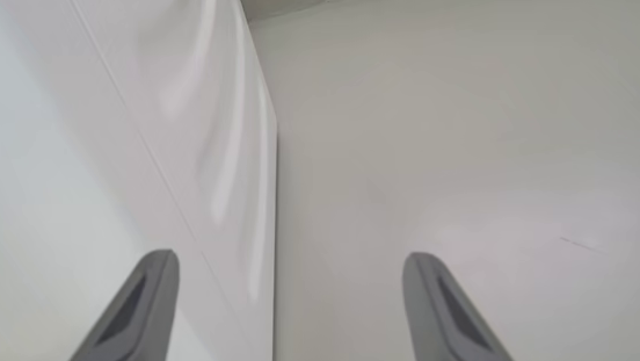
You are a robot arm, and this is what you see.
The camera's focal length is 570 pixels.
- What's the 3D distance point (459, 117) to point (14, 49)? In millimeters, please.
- Roughly 596 millimeters in a straight line.
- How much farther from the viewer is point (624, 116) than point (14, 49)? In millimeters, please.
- Around 461 millimeters deeper.
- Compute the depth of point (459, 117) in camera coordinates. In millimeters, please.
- It's roughly 736 millimeters from the lens.
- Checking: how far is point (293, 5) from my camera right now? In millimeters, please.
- It's roughly 1067 millimeters from the lens.
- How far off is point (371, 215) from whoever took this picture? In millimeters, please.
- It's roughly 638 millimeters from the lens.
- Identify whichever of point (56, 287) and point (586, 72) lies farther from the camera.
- Point (586, 72) lies farther out.
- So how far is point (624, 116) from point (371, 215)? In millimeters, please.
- Around 308 millimeters.
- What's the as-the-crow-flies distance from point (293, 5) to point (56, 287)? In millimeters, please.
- Somewhere around 857 millimeters.
